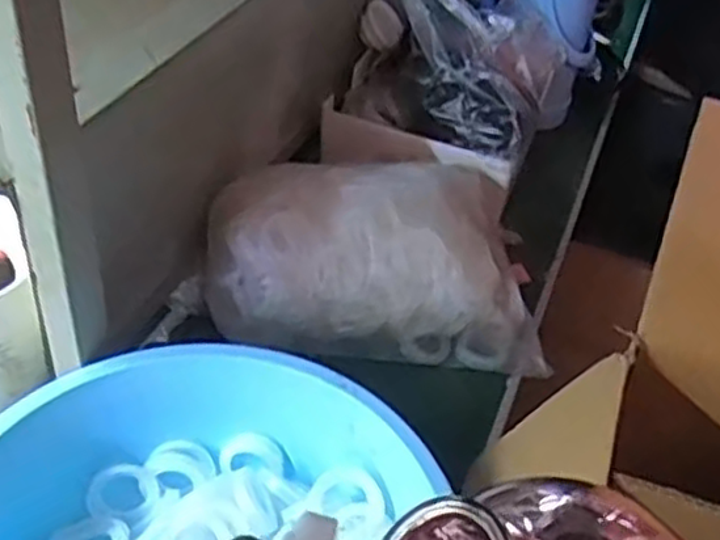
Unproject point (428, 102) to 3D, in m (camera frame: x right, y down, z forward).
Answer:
(0.079, -0.193, 0.962)

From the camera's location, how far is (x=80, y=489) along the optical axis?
0.664m

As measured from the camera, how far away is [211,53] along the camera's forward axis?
2.445 ft

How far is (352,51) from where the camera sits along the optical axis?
1.097 meters

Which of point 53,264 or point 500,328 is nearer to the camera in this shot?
point 53,264

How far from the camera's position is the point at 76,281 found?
607 millimetres

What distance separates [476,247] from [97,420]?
1.309ft

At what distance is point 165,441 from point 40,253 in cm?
20.0

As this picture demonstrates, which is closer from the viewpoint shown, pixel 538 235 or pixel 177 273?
pixel 177 273

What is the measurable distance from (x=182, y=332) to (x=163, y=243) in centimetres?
11.6

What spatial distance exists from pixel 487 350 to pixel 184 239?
33.1 centimetres

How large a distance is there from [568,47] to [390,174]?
16.76 inches

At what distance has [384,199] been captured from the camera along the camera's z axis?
833 millimetres

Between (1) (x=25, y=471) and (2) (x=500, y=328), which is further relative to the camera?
(2) (x=500, y=328)

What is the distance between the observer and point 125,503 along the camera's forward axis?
68.5 centimetres

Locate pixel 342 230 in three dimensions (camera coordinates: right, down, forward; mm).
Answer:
(-16, -38, 797)

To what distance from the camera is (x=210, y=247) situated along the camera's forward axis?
0.848 meters

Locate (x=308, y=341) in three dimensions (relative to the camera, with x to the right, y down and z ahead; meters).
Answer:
(-0.051, 0.071, 0.835)

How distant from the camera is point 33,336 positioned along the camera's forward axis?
2.217 feet

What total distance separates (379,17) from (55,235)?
661mm

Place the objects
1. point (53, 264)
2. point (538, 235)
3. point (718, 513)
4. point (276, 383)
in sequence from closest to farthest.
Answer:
1. point (718, 513)
2. point (53, 264)
3. point (276, 383)
4. point (538, 235)

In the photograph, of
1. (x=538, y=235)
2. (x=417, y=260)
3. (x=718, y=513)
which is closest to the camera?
(x=718, y=513)

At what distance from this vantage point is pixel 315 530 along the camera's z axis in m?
0.250
